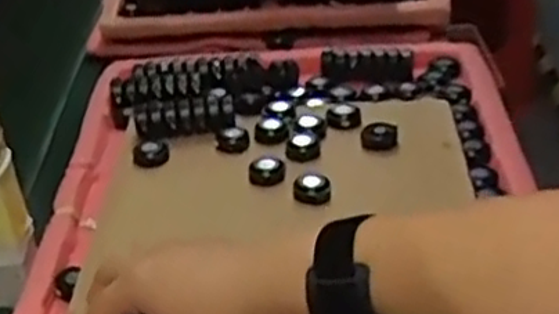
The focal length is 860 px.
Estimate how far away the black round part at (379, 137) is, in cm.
73.5
